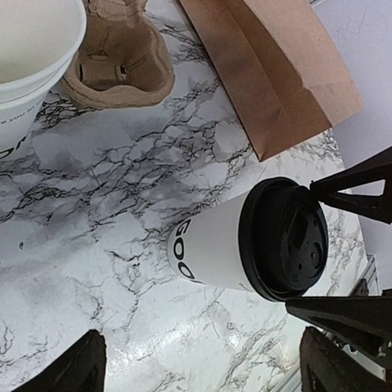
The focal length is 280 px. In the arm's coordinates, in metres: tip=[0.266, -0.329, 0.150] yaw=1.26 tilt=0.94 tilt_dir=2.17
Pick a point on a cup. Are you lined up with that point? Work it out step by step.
Cup: pixel (219, 249)
Spot straight below the gripper: (89, 304)
Gap right in the picture ≈ 0.063 m
Gap up in the picture ≈ 0.043 m
Picture right, in the arm's axes = (cos(yaw), sin(yaw)) = (cos(1.26), sin(1.26)) = (0.306, 0.952)
Picture up, in the arm's axes = (-sin(yaw), cos(yaw)) = (-0.952, 0.306)
Move = gap right * picture right + gap up * picture up = 0.063 * (0.306, 0.952) + 0.043 * (-0.952, 0.306) = (-0.022, 0.073) m
New position = tip + move = (0.266, -0.329) + (-0.022, 0.073) = (0.244, -0.256) m
Length of the move = sqrt((-0.022)^2 + 0.073^2) = 0.076 m
Lined up (within 0.02 m)? 0.076 >= 0.02, so no
